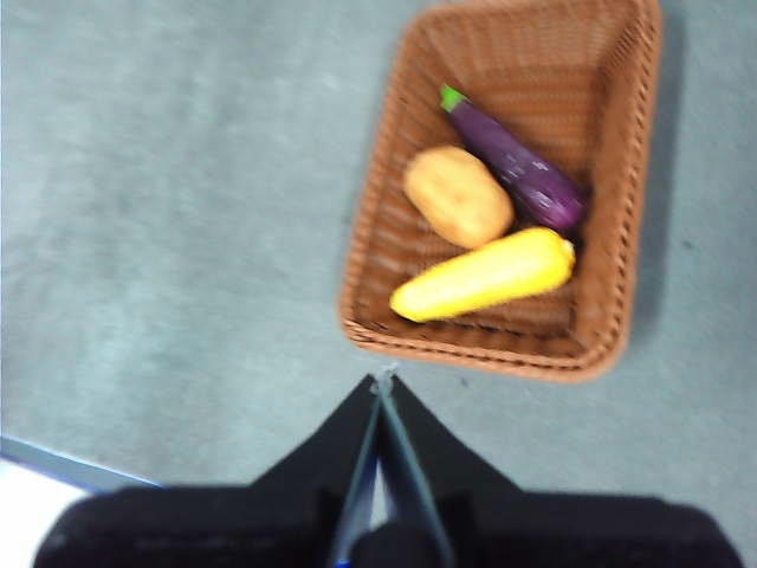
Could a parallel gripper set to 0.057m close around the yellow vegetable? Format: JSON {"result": true}
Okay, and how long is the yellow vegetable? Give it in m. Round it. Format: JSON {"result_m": 0.14}
